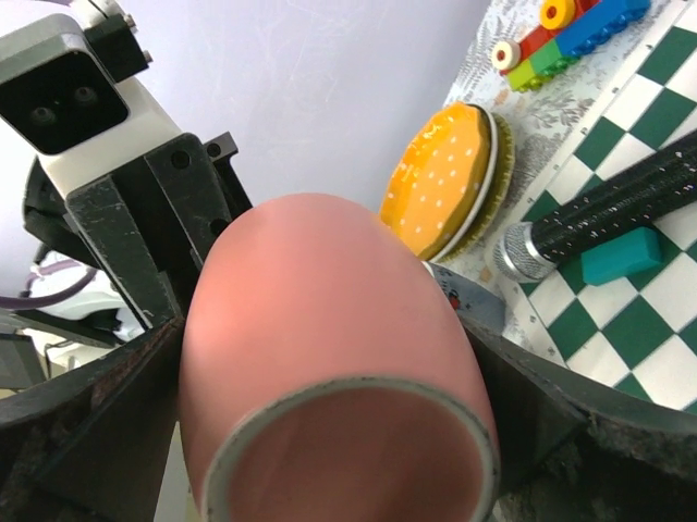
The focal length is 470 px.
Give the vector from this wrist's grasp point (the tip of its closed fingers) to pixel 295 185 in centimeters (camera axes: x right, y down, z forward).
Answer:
(-8.3, -14.9, 65.5)

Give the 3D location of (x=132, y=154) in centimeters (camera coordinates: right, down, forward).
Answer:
(-9.3, -4.5, 19.6)

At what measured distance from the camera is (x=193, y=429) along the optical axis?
89 millimetres

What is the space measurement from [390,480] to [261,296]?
4.5 cm

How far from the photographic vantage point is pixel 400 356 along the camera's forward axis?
0.088m

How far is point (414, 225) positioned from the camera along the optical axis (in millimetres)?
566

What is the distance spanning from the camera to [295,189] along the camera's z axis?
0.806m

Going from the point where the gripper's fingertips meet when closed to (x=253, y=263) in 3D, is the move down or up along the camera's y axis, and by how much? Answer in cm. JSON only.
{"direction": "up", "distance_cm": 1.9}

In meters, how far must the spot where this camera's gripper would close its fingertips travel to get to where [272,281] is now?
0.049

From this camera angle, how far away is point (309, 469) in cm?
8.8

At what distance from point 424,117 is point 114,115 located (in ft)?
2.207

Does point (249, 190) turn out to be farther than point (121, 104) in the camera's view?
Yes

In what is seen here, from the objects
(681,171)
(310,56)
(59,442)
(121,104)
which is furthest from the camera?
(310,56)

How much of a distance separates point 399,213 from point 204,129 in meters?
0.352

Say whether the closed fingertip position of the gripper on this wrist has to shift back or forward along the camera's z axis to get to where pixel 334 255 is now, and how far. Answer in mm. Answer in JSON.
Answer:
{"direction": "back", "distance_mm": 37}

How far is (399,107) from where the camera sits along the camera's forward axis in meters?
0.785

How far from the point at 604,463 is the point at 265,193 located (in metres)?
0.764

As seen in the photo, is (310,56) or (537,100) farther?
(310,56)

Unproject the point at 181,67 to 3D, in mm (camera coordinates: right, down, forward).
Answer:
(-252, -290, 693)

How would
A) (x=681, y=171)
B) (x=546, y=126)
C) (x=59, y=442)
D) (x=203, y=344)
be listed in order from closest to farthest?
(x=59, y=442), (x=203, y=344), (x=681, y=171), (x=546, y=126)

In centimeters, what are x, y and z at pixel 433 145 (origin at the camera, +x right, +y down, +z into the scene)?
(10.2, -14.0, 57.5)

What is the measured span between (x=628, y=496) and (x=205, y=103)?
75.8cm

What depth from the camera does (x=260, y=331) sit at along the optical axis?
0.092m

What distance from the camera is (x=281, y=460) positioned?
3.36 inches

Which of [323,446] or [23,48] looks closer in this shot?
[323,446]

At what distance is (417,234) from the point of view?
1.798 ft
